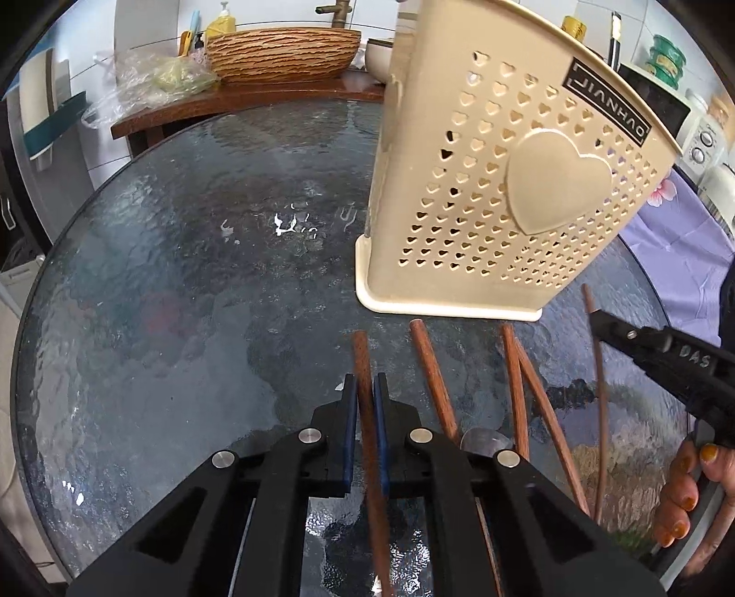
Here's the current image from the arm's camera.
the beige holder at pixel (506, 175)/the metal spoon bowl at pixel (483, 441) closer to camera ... the beige holder
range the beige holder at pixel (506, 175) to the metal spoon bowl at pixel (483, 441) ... 0.117 m
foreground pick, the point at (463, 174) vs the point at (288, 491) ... the point at (288, 491)
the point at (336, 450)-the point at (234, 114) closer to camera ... the point at (336, 450)
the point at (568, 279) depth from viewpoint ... 0.139 m
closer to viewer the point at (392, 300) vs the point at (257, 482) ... the point at (257, 482)
